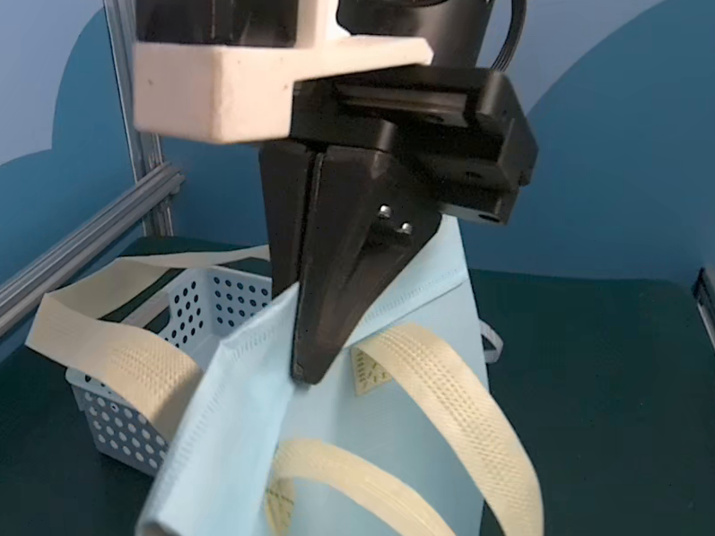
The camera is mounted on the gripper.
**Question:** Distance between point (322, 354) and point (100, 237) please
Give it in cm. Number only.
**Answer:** 60.9

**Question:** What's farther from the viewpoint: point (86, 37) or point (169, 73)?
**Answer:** point (86, 37)

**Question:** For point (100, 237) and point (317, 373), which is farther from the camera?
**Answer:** point (100, 237)

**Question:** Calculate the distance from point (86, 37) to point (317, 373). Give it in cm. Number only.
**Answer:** 66.5

